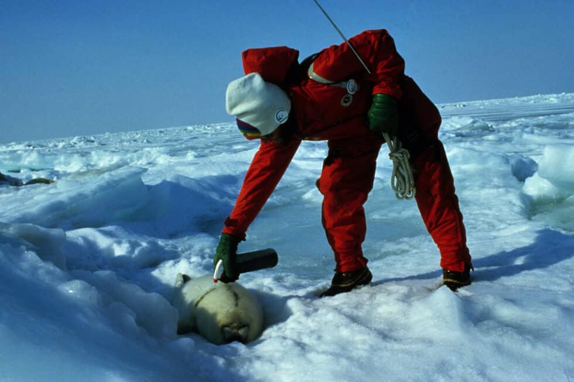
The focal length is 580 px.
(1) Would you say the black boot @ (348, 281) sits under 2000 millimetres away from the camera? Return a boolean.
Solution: false
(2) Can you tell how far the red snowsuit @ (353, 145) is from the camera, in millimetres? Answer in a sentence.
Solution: The estimated depth of the red snowsuit @ (353, 145) from the camera is 2473 millimetres.
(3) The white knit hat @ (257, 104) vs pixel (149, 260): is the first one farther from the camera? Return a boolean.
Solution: false
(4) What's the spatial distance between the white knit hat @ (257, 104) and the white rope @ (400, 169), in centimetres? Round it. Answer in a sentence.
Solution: The 3D distance between the white knit hat @ (257, 104) and the white rope @ (400, 169) comes to 66 centimetres.
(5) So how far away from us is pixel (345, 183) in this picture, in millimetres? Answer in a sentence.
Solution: Pixel (345, 183) sits 2526 millimetres from the camera.
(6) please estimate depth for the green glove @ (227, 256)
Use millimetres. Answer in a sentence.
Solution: From where the picture was taken, the green glove @ (227, 256) is about 2281 millimetres away.
